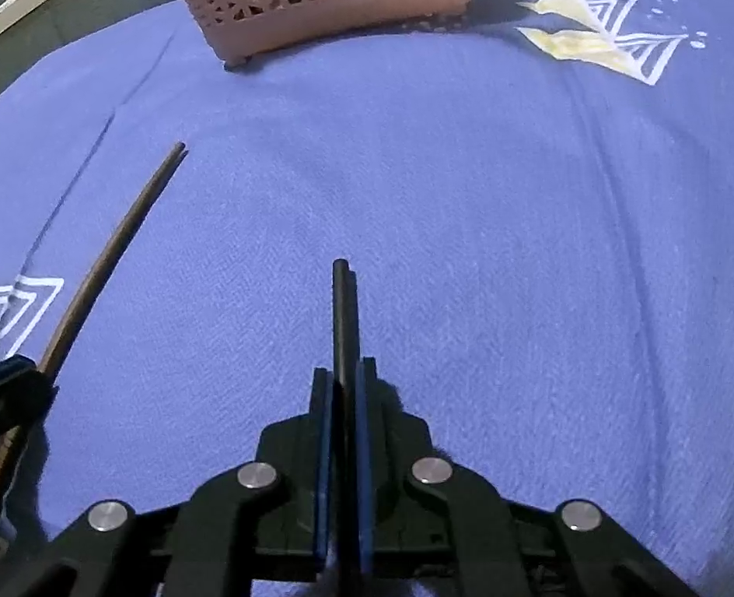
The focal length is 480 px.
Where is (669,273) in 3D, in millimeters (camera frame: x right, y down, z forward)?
(88, -6, 119)

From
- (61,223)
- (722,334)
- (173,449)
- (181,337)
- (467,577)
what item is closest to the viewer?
(467,577)

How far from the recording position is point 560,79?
0.17 metres

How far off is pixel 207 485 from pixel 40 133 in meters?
0.37

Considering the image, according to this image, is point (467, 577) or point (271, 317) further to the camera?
point (271, 317)

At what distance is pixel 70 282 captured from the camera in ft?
0.62

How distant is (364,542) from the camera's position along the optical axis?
0.07 metres

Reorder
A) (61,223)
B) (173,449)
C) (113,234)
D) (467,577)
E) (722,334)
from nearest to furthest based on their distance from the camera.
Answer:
(467,577) → (722,334) → (173,449) → (113,234) → (61,223)

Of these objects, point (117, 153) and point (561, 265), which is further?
point (117, 153)

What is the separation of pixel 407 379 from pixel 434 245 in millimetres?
45

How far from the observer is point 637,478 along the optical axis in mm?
96

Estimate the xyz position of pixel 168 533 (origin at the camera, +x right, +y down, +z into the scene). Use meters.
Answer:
(-0.034, 0.042, 0.071)

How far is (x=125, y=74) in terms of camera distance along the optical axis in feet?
1.01

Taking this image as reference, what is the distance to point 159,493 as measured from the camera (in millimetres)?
129

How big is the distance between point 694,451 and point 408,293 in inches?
3.69

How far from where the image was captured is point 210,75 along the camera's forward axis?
0.846 feet

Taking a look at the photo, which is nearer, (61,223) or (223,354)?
(223,354)

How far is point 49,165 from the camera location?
0.26 m

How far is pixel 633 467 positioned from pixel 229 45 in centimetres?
27.6

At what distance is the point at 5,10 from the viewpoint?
1.915ft

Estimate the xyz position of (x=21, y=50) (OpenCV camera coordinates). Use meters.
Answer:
(-0.680, -0.479, 0.662)

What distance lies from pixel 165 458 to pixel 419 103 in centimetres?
16.6

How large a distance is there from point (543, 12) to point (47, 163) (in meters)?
0.33
